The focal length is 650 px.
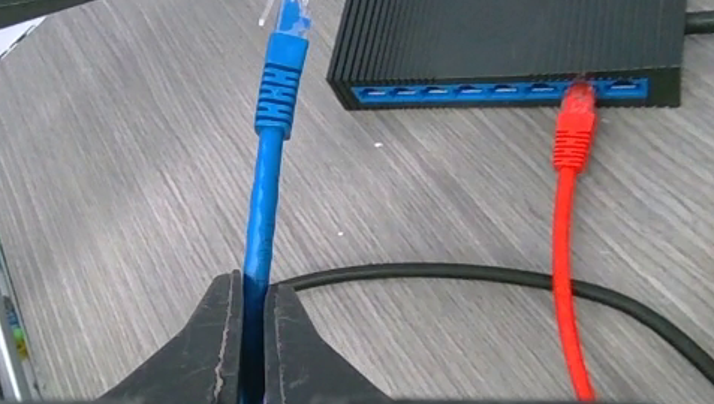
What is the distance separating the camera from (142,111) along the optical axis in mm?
374

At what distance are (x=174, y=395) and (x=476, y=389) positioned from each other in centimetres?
18.8

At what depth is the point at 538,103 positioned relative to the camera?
283mm

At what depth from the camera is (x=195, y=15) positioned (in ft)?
1.274

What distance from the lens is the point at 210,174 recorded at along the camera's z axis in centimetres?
33.7

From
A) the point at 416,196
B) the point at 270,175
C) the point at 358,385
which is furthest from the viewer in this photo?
the point at 416,196

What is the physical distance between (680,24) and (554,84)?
0.046 meters

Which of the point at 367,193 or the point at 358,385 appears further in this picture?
the point at 367,193

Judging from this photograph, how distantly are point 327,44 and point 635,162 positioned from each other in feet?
0.523

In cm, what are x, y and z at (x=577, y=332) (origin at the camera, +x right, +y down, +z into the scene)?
(7.5, 4.5, 23.3)

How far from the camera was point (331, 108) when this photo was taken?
0.325 m

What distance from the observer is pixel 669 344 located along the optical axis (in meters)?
0.234

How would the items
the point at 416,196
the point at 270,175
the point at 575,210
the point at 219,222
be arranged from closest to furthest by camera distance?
the point at 270,175 → the point at 575,210 → the point at 416,196 → the point at 219,222

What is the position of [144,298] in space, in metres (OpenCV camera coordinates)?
(-0.110, 0.050, 0.321)

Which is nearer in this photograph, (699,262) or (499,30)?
(699,262)

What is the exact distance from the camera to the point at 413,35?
291 millimetres

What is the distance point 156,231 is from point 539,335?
0.197 m

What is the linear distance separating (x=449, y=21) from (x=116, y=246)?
20.6cm

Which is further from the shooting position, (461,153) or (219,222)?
(219,222)

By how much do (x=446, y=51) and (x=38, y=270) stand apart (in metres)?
0.257

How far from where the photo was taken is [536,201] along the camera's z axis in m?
0.270

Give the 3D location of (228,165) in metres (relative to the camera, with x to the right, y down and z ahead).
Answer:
(-0.068, -0.019, 0.334)

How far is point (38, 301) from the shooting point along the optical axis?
0.348 meters
